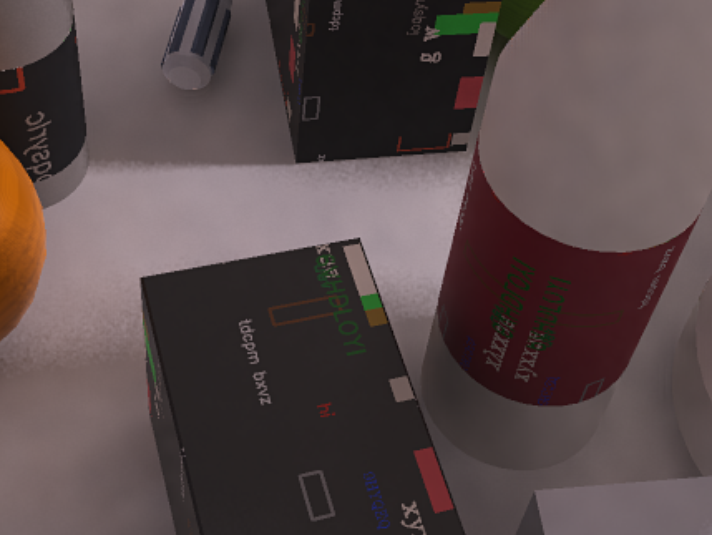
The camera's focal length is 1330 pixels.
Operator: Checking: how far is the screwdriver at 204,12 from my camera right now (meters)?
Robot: Close to 0.490 m.
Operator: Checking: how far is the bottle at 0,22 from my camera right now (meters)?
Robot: Close to 0.385 m.
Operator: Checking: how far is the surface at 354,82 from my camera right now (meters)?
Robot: Close to 0.446 m.
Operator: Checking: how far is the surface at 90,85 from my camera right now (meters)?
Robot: Close to 0.489 m.
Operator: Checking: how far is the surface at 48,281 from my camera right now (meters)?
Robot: Close to 0.438 m.
